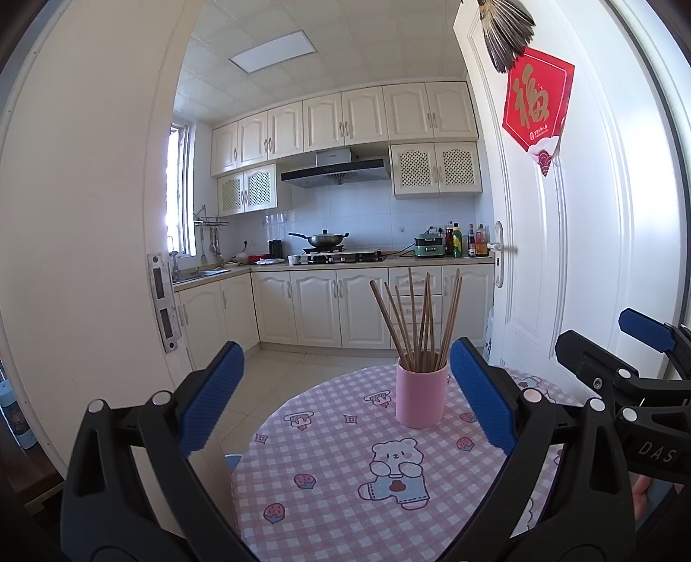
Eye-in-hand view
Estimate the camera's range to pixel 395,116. about 192.7 centimeters
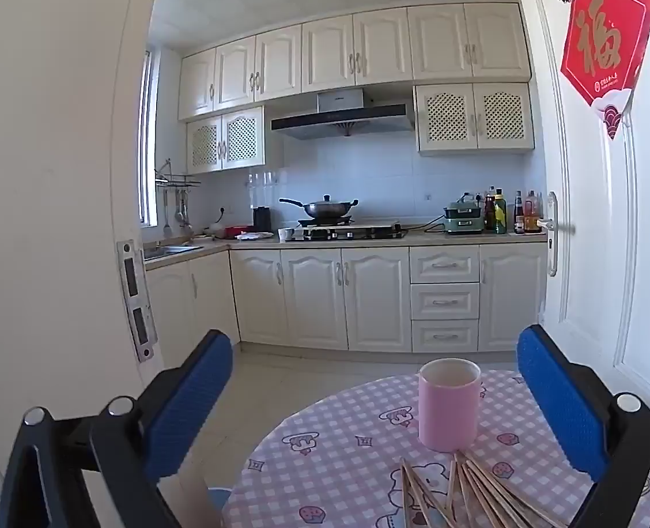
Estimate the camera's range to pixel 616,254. about 55.5 centimeters
